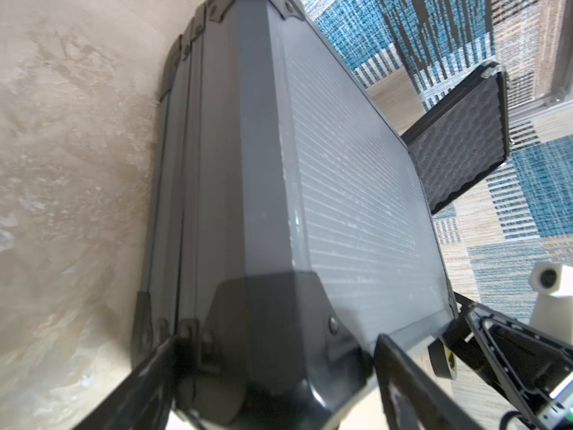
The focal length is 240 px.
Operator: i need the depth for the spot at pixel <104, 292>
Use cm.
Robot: Approx. 12.4 centimeters
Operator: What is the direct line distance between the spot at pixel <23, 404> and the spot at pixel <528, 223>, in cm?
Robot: Approx. 87.8 centimeters
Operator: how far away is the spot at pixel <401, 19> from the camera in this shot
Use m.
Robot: Approx. 0.413 meters
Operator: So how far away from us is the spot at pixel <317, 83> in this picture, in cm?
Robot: Approx. 13.7 centimeters
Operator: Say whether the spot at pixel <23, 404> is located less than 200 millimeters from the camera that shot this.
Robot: Yes
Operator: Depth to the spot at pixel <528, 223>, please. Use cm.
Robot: Approx. 61.8 centimeters
